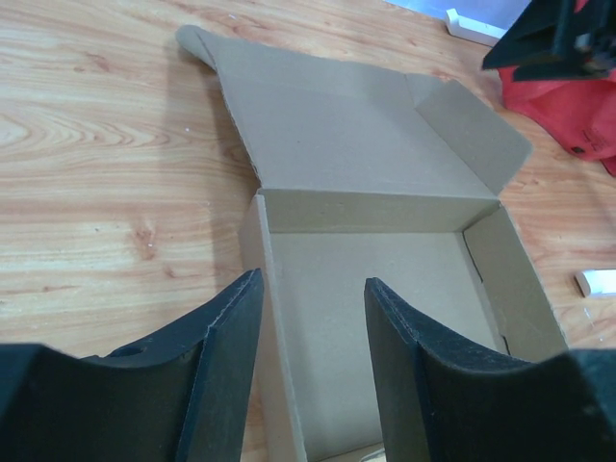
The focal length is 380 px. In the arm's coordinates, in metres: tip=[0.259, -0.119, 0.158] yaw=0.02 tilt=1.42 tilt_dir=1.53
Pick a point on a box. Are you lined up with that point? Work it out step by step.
Box: at (383, 166)
Going straight down, the gripper lands at: (233, 357)
Gap right in the image ~ 0.111 m
Gap up in the image ~ 0.181 m
Image right, in the arm's axes = (cos(yaw), sin(yaw)) = (cos(0.02), sin(0.02)) = (1.000, 0.020)
Image up, in the arm's axes = (-sin(yaw), cos(yaw)) = (-0.020, 1.000)
Move = gap right * image right + gap up * image up = 0.111 * (1.000, 0.020) + 0.181 * (-0.020, 1.000) = (0.107, 0.183) m
Goal = tip + move = (0.259, -0.119) + (0.107, 0.183) = (0.366, 0.064) m
Length of the move = sqrt(0.107**2 + 0.183**2) = 0.212 m
Lined up (within 0.02 m)? 0.212 >= 0.02, so no
